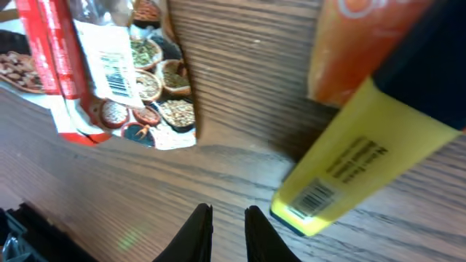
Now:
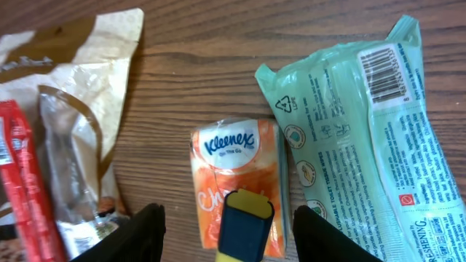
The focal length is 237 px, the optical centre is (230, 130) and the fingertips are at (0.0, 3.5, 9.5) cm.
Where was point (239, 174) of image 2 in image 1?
out of view
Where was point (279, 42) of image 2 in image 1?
out of view
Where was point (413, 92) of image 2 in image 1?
out of view
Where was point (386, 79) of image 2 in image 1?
out of view
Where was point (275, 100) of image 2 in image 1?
out of view
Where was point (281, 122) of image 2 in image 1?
out of view
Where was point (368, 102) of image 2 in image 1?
out of view
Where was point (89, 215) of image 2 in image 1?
[121, 18]
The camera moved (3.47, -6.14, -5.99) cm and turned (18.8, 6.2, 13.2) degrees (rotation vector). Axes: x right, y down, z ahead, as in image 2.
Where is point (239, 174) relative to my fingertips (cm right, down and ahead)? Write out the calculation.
Match in image 1: out of view, so can't triangulate
Estimated depth ≈ 12.8 cm
Right of the camera = (x - centre x) · depth / focal length = (239 - 230) · 12.8 / 237 = 0.5 cm
Down from the camera = (y - centre y) · depth / focal length = (174 - 130) · 12.8 / 237 = 2.4 cm
Offset = (right, down, depth) - fingertips = (0.5, 2.4, 12.8) - (0.0, 3.5, 9.5) = (0.5, -1.1, 3.3) cm
Would closing now pinch that exact spot? no
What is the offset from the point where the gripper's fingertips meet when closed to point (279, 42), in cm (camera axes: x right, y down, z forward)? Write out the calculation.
Match in image 1: out of view, so can't triangulate
Estimated depth ≈ 14.3 cm
Right of the camera = (x - centre x) · depth / focal length = (279 - 230) · 14.3 / 237 = 3.0 cm
Down from the camera = (y - centre y) · depth / focal length = (42 - 130) · 14.3 / 237 = -5.3 cm
Offset = (right, down, depth) - fingertips = (3.0, -5.3, 14.3) - (0.0, 3.5, 9.5) = (3.0, -8.8, 4.8) cm
Would closing now pinch that exact spot? no
